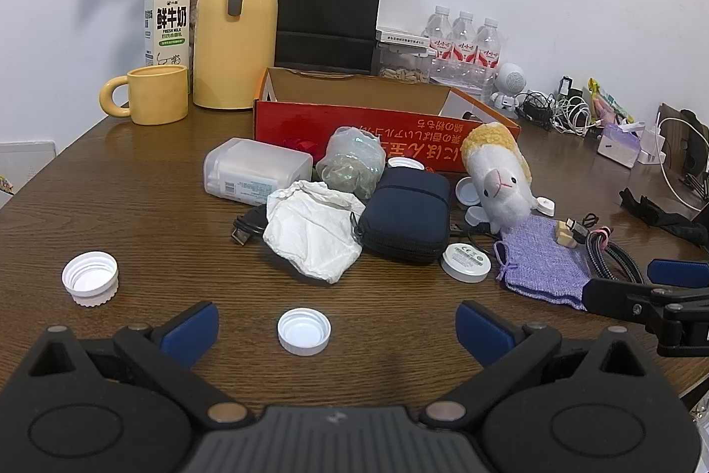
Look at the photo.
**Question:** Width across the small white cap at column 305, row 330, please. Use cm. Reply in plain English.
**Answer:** Side to side, the width of the small white cap at column 305, row 330 is about 2.9 cm.

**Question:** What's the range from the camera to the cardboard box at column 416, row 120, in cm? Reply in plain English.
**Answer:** From the lens, the cardboard box at column 416, row 120 is about 40.1 cm away.

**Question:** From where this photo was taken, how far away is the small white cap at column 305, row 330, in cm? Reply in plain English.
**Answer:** From where the picture was taken, the small white cap at column 305, row 330 is about 20.3 cm away.

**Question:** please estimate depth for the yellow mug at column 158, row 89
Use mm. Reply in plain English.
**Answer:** The yellow mug at column 158, row 89 is at a depth of 467 mm.

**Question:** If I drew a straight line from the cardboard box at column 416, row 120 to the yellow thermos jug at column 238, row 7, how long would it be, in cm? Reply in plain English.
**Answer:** The vector from the cardboard box at column 416, row 120 to the yellow thermos jug at column 238, row 7 has a length of 31.4 cm.

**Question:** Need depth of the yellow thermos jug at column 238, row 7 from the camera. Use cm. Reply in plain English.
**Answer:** The yellow thermos jug at column 238, row 7 lies at roughly 47.5 cm from the camera.

